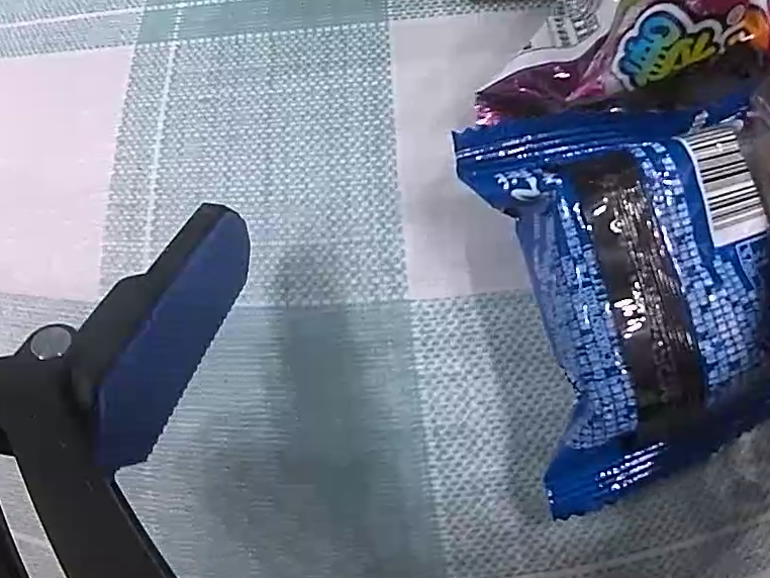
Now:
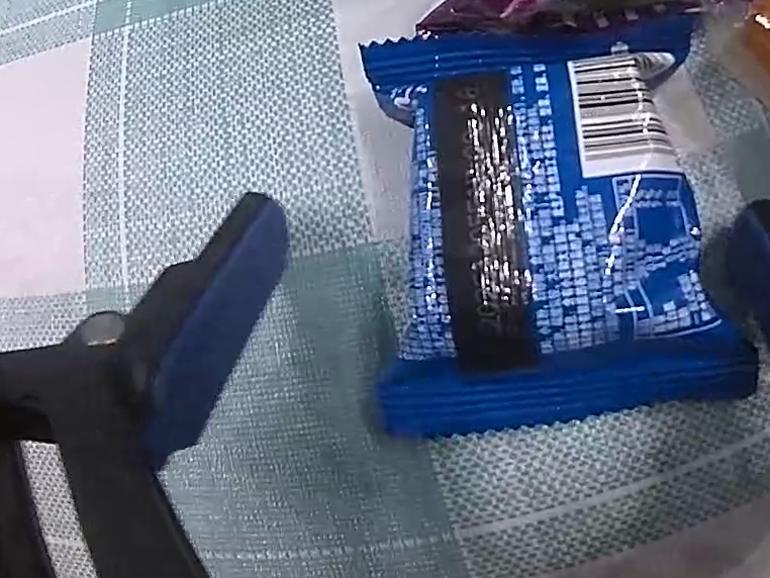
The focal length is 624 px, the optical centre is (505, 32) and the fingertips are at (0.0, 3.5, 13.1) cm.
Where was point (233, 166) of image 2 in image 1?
[272, 203]
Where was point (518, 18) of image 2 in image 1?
[584, 103]
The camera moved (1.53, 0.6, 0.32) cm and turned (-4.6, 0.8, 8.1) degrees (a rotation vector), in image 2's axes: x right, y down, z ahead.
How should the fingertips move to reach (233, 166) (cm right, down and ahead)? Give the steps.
Same point in image 1: (272, 203)
Lens distortion: too large to triangulate
Estimated depth ≈ 15.8 cm
Right of the camera ≈ -7.5 cm
Down from the camera ≈ 3.7 cm
From the fingertips = (right, down, depth) - fingertips = (-7.5, 3.7, 15.8) - (0.0, 3.5, 13.1) = (-7.5, 0.2, 2.7) cm
Between the fingers? no
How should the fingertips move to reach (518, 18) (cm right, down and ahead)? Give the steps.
Same point in image 1: (584, 103)
Lens distortion: small
With the camera's turn undone = (584, 103) rotated by (4.6, -0.8, -8.1) degrees = (580, 42)
Disparity in x = 580 - 518 = 62 px
Pixels from centre = 580 - 505 = 75 px
Depth = (focal length * move right - pixels from centre * move ahead) / disparity = (624 * 1.53 - 75 * 0.32) / 62 = (954.72 - 24) / 62 = 930.72 / 62 = 15.0 cm
Right of the camera = (x - centre x) * depth / focal length = (518 - 505) * 15.0 / 624 = 0.3 cm
Down from the camera = (y - centre y) * depth / focal length = (18 - 32) * 15.0 / 624 = -0.3 cm
From the fingertips = (right, down, depth) - fingertips = (0.3, -0.3, 15.0) - (0.0, 3.5, 13.1) = (0.3, -3.8, 1.9) cm
Between the fingers? no
